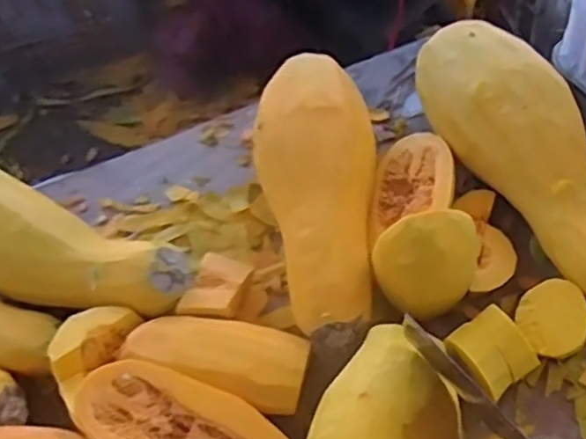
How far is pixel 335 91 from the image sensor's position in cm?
74.3

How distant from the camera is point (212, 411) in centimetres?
62.5

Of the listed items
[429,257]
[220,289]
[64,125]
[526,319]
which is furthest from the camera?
[64,125]

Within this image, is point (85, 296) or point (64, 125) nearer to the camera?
point (85, 296)

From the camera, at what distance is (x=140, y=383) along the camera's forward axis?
621 mm

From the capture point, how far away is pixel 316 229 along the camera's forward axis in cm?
68.4

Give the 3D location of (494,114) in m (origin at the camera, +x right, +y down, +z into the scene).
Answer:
(0.210, -0.109, 0.689)

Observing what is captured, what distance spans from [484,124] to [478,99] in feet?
0.090

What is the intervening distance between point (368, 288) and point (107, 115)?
78.4cm

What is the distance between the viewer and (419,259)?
603mm

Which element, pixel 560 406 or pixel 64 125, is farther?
pixel 64 125

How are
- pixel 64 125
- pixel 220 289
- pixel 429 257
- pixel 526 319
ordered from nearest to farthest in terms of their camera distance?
pixel 429 257
pixel 526 319
pixel 220 289
pixel 64 125

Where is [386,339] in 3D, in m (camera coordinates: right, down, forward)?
(0.084, 0.109, 0.593)

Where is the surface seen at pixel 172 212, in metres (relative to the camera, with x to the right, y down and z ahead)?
(-0.134, -0.004, 0.837)

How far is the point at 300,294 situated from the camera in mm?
688

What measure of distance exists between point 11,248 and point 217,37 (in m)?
0.625

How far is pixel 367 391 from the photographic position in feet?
1.832

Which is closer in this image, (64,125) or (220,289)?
(220,289)

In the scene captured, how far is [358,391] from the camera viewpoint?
0.563m

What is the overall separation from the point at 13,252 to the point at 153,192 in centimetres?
17.2

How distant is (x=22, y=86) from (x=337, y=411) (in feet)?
3.364

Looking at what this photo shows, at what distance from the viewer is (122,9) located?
129.6cm

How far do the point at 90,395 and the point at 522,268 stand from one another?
1.505ft
